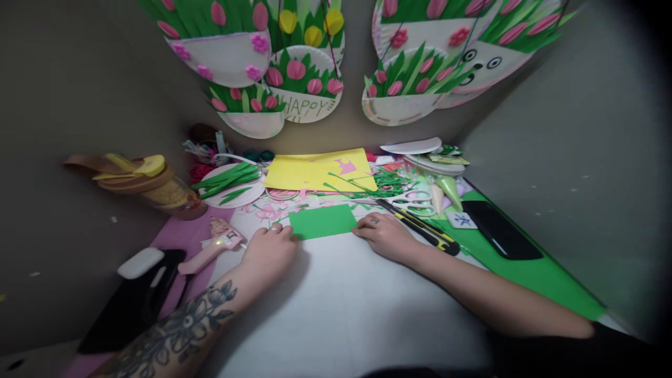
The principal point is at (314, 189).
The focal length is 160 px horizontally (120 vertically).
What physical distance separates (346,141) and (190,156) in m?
0.479

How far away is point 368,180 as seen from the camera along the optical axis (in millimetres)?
458

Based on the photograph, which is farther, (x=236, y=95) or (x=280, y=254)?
(x=236, y=95)

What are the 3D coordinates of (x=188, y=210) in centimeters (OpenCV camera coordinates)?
(-26.4, 5.9, 34.6)

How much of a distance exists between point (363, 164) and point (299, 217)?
287 mm

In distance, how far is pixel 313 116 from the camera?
41.2 cm

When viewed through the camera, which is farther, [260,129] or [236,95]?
[260,129]

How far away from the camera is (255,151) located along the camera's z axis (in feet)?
1.753

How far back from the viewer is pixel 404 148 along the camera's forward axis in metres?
0.502

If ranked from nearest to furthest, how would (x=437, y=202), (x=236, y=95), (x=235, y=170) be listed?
(x=236, y=95) < (x=437, y=202) < (x=235, y=170)

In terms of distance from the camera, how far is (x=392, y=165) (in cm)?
50.0

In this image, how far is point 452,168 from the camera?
446mm

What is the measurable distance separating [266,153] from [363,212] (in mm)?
379

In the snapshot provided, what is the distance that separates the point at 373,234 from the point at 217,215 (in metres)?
0.345

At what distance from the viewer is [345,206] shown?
40.6 centimetres

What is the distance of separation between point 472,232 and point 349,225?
0.268 metres

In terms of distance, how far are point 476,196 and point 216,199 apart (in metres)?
0.670

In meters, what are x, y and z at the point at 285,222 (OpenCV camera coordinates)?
(-0.065, 0.101, 0.371)

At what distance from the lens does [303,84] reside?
351mm

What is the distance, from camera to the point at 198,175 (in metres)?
0.451

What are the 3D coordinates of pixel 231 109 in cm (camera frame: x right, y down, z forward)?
(-20.0, -25.6, 39.8)

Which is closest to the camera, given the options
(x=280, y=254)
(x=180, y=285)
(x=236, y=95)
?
(x=280, y=254)

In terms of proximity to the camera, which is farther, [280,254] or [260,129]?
[260,129]
